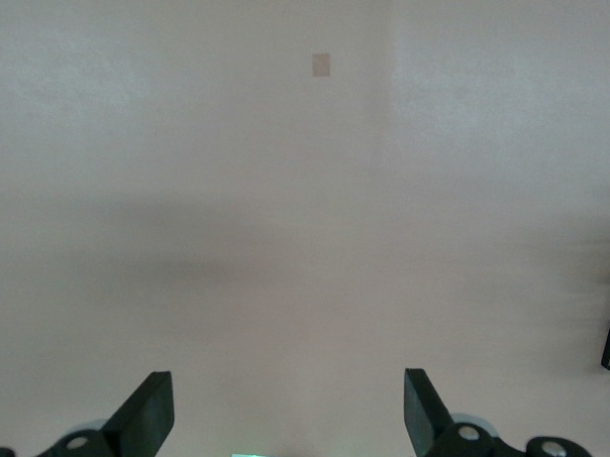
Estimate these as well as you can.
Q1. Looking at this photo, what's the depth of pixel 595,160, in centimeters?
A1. Along the camera's viewing axis, pixel 595,160 is 54.9 centimeters out.

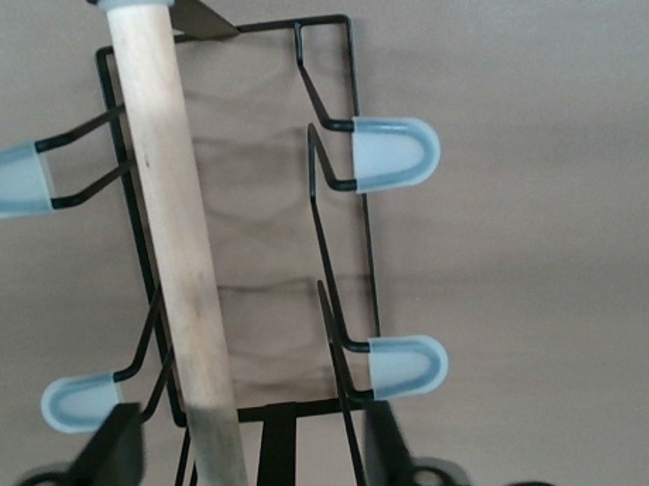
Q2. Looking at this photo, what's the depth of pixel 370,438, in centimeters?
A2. Along the camera's viewing axis, pixel 370,438 is 14.2 centimeters out.

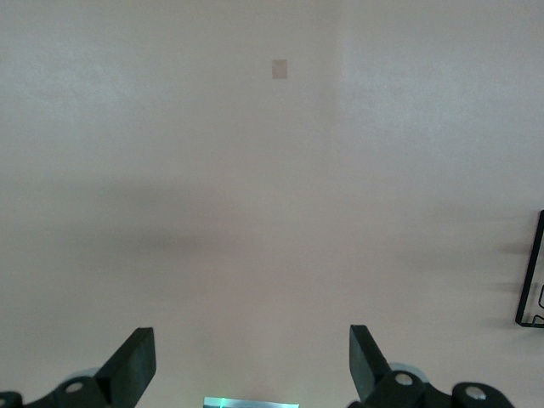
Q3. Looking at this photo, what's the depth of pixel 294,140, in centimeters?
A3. Along the camera's viewing axis, pixel 294,140 is 55.8 centimeters out.

